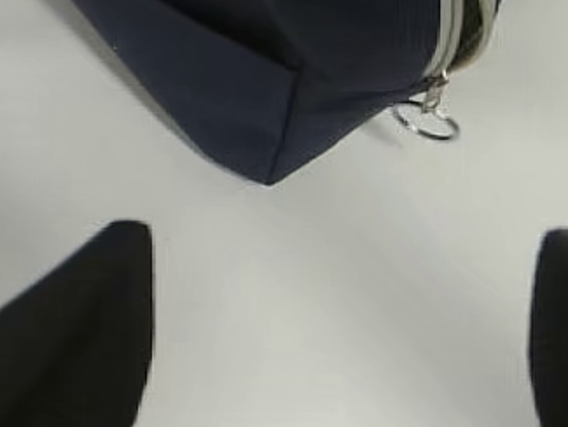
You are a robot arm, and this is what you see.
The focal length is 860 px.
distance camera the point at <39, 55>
39.6 centimeters
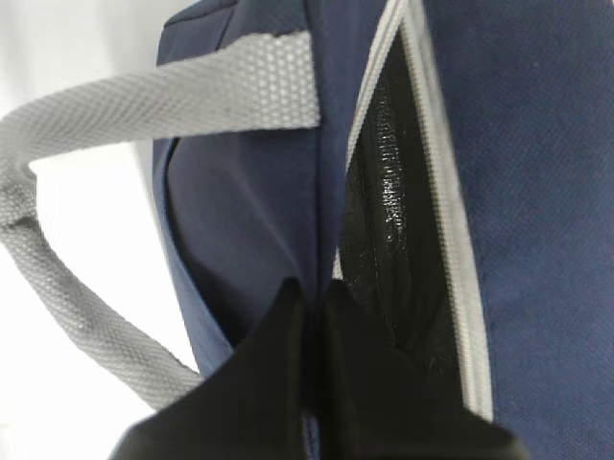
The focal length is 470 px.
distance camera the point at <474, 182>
10.9 centimeters
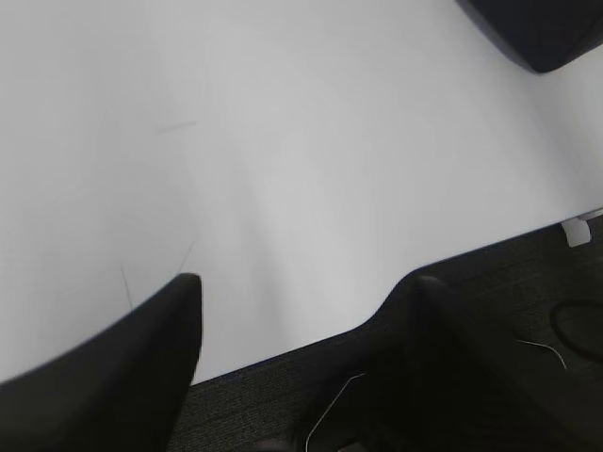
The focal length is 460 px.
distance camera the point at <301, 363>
95.8 centimeters
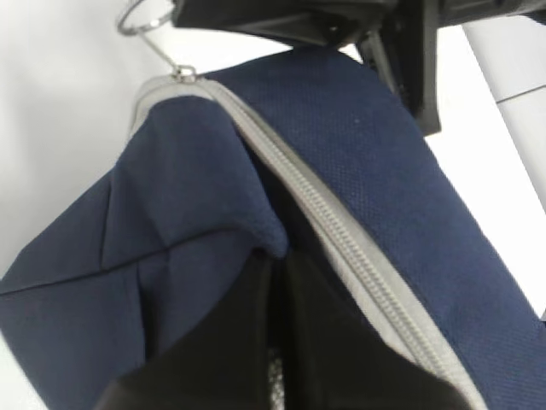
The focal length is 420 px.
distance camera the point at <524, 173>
62.2 centimeters
